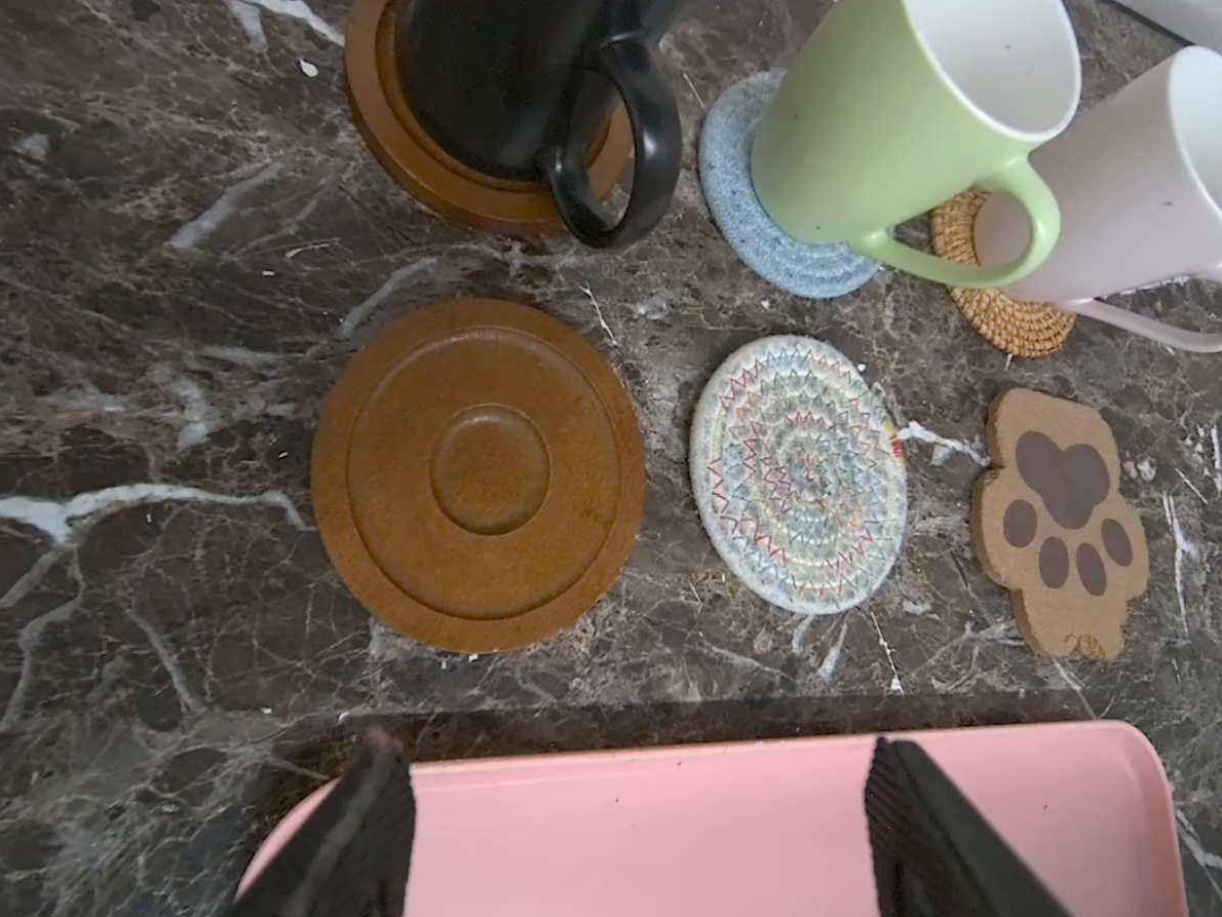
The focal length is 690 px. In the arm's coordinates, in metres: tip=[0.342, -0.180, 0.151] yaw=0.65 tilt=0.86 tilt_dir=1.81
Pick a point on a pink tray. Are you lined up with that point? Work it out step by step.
Pink tray: at (658, 879)
Going straight down, the gripper lands at: (451, 692)
Offset right in the picture ≈ 0.071 m
Offset up in the picture ≈ -0.057 m
Picture right, in the arm's axes = (cos(yaw), sin(yaw)) = (cos(0.65), sin(0.65)) = (0.796, 0.605)
Picture up, in the arm's axes = (-sin(yaw), cos(yaw)) = (-0.605, 0.796)
Move = offset right · picture right + offset up · picture up = 0.071 · (0.796, 0.605) + (-0.057) · (-0.605, 0.796) = (0.091, -0.002) m
Target = tip + move = (0.342, -0.180) + (0.091, -0.002) = (0.433, -0.182) m
Length of the move = √(0.091² + (-0.002)²) = 0.091 m
Lined up (within 0.02 m)? 0.091 ≥ 0.02, so no
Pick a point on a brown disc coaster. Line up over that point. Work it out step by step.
Brown disc coaster: at (1028, 328)
Going straight down, the gripper lands at: (451, 692)
Offset right in the picture ≈ 0.283 m
Offset up in the picture ≈ 0.157 m
Picture right, in the arm's axes = (cos(yaw), sin(yaw)) = (cos(0.65), sin(0.65)) = (0.796, 0.605)
Picture up, in the arm's axes = (-sin(yaw), cos(yaw)) = (-0.605, 0.796)
Move = offset right · picture right + offset up · picture up = 0.283 · (0.796, 0.605) + 0.157 · (-0.605, 0.796) = (0.130, 0.296) m
Target = tip + move = (0.342, -0.180) + (0.130, 0.296) = (0.472, 0.116) m
Length of the move = √(0.130² + 0.296²) = 0.323 m
Lined up to begin with (within 0.02 m)? 0.323 ≥ 0.02, so no
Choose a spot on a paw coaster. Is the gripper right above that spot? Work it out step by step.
Paw coaster: at (1055, 525)
Going straight down, the gripper lands at: (451, 692)
Offset right in the picture ≈ 0.281 m
Offset up in the picture ≈ 0.061 m
Picture right, in the arm's axes = (cos(yaw), sin(yaw)) = (cos(0.65), sin(0.65)) = (0.796, 0.605)
Picture up, in the arm's axes = (-sin(yaw), cos(yaw)) = (-0.605, 0.796)
Move = offset right · picture right + offset up · picture up = 0.281 · (0.796, 0.605) + 0.061 · (-0.605, 0.796) = (0.187, 0.219) m
Target = tip + move = (0.342, -0.180) + (0.187, 0.219) = (0.529, 0.039) m
Length of the move = √(0.187² + 0.219²) = 0.288 m
Lined up (within 0.02 m)? 0.288 ≥ 0.02, so no
